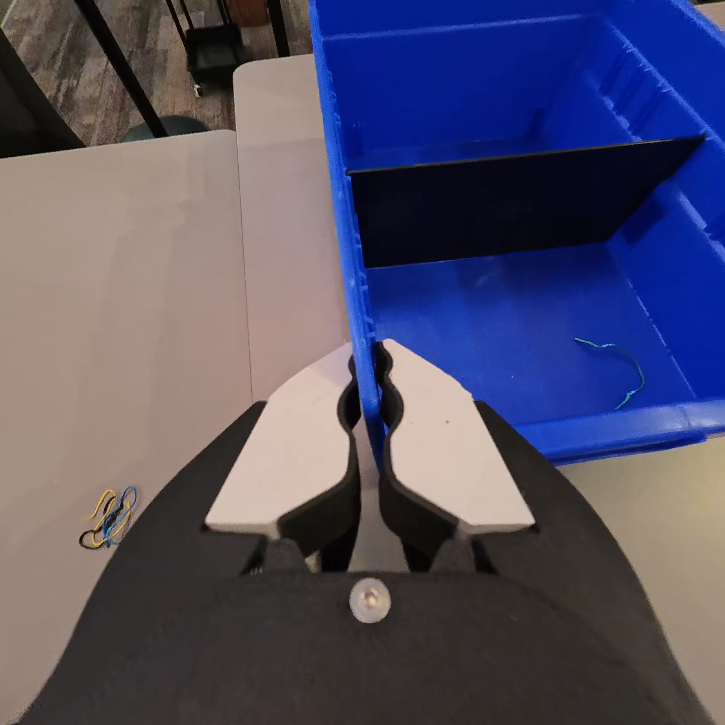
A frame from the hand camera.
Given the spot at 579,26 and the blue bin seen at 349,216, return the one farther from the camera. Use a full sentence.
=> In this photo, of the spot at 579,26 and the blue bin seen at 349,216, the more distant one is the spot at 579,26.
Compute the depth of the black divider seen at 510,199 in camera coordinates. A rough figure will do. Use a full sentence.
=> The depth of the black divider seen at 510,199 is 187 millimetres.
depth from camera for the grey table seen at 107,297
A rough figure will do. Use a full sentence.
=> The depth at the grey table seen at 107,297 is 315 millimetres.
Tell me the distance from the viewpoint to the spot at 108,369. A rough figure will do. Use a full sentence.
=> The camera is separated from the spot at 108,369 by 283 millimetres.
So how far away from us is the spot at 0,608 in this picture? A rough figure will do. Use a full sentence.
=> The photo places the spot at 0,608 at a depth of 210 millimetres.
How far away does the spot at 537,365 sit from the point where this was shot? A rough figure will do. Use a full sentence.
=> Relative to the camera, the spot at 537,365 sits at a depth of 198 millimetres.
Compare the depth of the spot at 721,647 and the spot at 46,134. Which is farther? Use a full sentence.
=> Measured from the camera, the farther of the spot at 721,647 and the spot at 46,134 is the spot at 46,134.
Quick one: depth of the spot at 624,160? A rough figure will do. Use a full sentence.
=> The distance from the camera to the spot at 624,160 is 173 millimetres.
